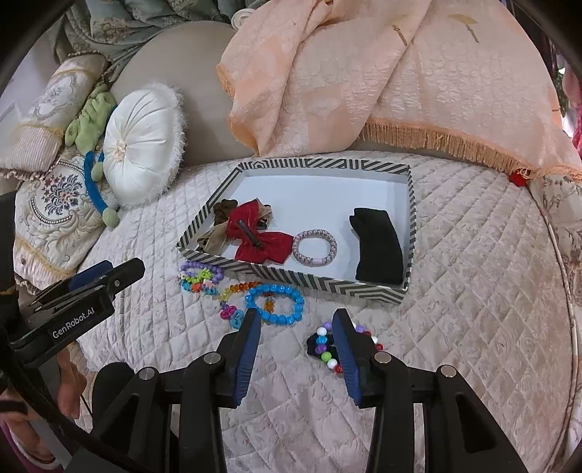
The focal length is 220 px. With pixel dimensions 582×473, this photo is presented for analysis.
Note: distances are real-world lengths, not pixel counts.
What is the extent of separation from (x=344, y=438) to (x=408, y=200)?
0.308m

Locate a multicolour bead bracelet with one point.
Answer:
(327, 346)

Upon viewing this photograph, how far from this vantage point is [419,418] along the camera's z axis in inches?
5.64

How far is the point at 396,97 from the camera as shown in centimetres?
29.5

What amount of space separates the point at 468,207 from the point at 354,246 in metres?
0.210

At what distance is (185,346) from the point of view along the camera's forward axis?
0.249 meters

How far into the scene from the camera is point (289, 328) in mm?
239

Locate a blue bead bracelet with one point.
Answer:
(278, 304)

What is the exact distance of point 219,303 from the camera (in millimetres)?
279

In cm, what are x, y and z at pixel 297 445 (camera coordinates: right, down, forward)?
(0.5, 17.9, 15.9)

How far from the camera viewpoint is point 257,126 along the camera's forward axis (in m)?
0.447

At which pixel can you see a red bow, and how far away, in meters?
(260, 237), 0.304 meters

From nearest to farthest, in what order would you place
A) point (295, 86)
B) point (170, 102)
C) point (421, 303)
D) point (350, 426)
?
point (350, 426) < point (421, 303) < point (295, 86) < point (170, 102)

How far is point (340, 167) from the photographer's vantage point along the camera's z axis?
35.9cm

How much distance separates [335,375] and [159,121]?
641 mm

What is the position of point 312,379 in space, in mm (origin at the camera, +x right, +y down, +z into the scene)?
(19, 119, 198)

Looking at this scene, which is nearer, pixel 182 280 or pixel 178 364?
pixel 178 364

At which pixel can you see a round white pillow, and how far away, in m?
[144,142], 0.431 m

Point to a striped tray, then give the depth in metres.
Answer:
(291,277), 0.249 metres

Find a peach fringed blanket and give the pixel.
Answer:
(382, 73)

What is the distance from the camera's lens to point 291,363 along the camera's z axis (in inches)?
8.38

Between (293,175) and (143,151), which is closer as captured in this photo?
(293,175)

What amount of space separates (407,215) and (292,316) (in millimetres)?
208
